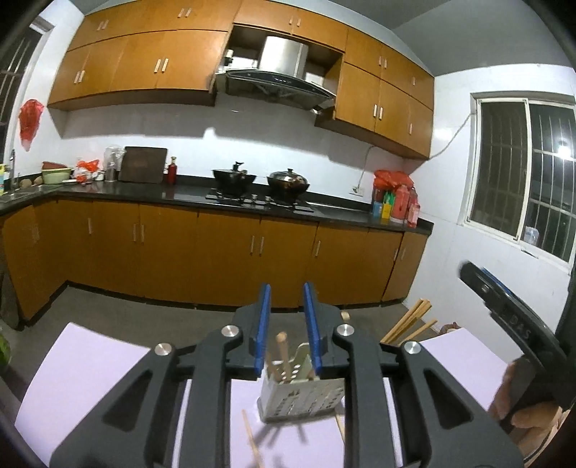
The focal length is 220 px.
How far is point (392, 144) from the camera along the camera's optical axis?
5.930 feet

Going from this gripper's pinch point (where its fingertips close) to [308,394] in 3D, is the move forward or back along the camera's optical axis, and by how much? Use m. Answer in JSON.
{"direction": "forward", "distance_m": 0.121}

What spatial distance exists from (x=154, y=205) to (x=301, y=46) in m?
1.618

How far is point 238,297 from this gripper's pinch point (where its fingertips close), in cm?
146.5

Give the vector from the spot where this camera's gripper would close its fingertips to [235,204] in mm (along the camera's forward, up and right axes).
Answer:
(1204, 224, -319)

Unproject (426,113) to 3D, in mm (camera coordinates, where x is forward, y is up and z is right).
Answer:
(1688, 1256, 1427)

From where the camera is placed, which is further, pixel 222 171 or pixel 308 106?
pixel 308 106

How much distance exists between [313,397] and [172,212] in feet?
4.100

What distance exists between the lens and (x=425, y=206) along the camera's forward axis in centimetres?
191.9

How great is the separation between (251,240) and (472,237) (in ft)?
5.817

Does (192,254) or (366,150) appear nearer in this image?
(192,254)

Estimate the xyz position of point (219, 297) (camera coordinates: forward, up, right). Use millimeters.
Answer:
(1458, -435, -473)

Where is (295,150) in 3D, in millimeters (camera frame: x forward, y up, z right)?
(1870, 757, 71)

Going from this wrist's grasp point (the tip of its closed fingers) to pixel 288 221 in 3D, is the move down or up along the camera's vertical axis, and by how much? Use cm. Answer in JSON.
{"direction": "up", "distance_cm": 12.1}

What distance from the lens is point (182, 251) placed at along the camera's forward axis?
50.68 inches

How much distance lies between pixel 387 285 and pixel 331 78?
1.936 meters

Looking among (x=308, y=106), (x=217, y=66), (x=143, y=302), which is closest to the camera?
(x=217, y=66)

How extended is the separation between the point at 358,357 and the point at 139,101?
213.7cm

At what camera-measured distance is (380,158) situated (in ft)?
6.951

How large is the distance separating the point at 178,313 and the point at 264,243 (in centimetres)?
80.1

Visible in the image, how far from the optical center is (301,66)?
4.444 ft

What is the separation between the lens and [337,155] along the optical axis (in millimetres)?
1990

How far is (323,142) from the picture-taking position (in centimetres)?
191.6

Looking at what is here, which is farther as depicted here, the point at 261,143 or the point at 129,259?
the point at 261,143

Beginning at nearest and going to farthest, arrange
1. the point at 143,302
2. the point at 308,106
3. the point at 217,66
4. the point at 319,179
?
the point at 217,66, the point at 143,302, the point at 308,106, the point at 319,179

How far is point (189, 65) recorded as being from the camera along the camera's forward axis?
109.8 centimetres

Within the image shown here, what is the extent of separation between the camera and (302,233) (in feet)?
4.817
